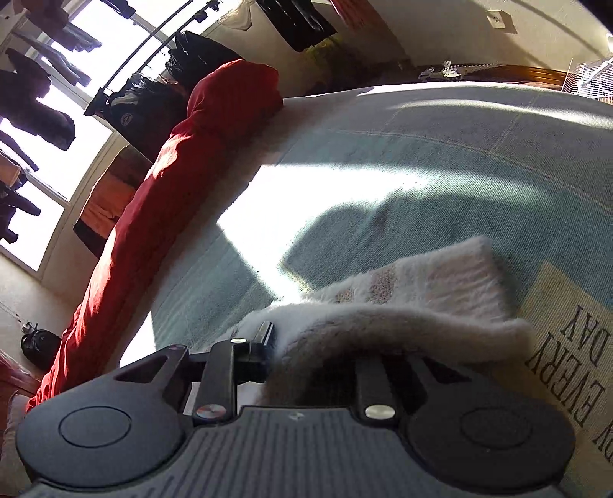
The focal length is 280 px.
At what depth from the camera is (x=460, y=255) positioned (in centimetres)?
16.1

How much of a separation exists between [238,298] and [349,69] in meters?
2.002

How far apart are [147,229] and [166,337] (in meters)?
0.328

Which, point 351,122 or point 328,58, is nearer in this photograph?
point 351,122

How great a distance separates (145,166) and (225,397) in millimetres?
1884

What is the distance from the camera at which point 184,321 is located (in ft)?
1.290

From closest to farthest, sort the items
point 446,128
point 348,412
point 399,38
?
1. point 348,412
2. point 446,128
3. point 399,38

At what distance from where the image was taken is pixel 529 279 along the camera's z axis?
127mm

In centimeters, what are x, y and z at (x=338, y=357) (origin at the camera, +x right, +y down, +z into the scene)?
(1.4, 3.1, 9.0)

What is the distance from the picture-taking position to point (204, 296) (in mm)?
389

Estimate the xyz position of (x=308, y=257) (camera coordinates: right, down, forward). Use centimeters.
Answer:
(1.3, -0.6, 27.7)

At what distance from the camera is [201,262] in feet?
1.517

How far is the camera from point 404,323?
3.56 inches

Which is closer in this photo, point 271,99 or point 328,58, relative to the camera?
point 271,99

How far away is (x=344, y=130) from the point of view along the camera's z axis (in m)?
0.377

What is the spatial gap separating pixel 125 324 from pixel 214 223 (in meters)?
0.404

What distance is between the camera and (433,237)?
0.635 ft

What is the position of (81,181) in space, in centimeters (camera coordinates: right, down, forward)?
(-173.6, -66.7, 176.8)

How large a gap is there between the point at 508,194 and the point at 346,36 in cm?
188.6

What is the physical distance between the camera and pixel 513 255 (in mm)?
141

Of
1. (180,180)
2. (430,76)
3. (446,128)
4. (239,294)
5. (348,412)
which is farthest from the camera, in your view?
(430,76)

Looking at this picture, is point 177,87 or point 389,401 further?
point 177,87

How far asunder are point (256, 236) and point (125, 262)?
448 mm
